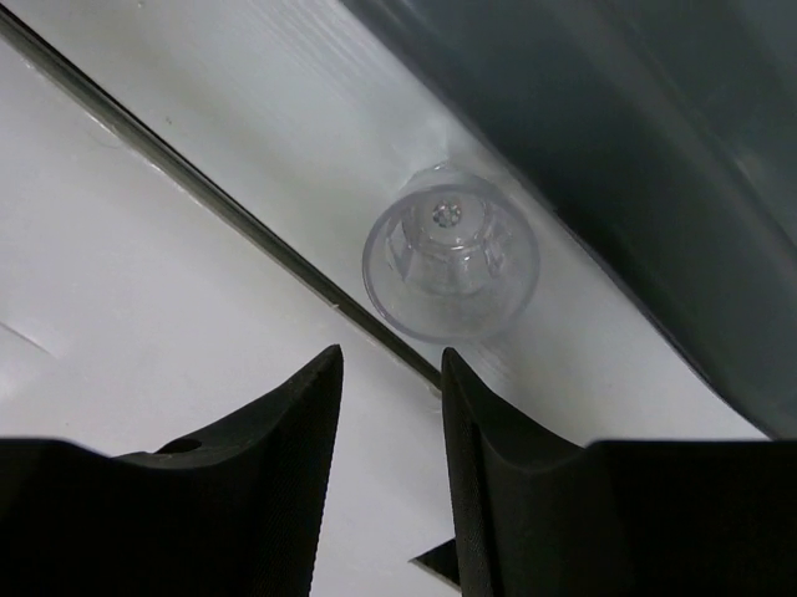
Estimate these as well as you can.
<question>Please report the distance between the lens and the cup.</question>
<answer>Roughly 0.247 metres.</answer>
<question>I'm wondering whether the cup is less wide than 0.2 metres. Return a boolean.</question>
<answer>True</answer>
